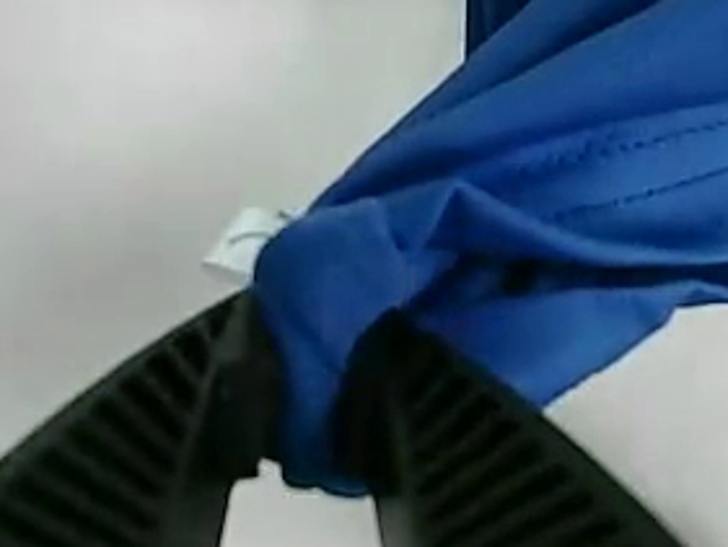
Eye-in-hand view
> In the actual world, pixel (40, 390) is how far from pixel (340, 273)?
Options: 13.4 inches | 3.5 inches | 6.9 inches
6.9 inches
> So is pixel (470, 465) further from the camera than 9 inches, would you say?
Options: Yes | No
No
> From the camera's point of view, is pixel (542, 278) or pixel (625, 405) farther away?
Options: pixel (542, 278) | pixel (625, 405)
pixel (625, 405)
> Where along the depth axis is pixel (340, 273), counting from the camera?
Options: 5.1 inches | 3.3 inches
5.1 inches
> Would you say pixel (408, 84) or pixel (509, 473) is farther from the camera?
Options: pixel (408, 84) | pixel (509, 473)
pixel (408, 84)
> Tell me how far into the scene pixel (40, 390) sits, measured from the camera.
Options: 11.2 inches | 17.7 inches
11.2 inches
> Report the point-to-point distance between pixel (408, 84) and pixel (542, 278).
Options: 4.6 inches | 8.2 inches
4.6 inches
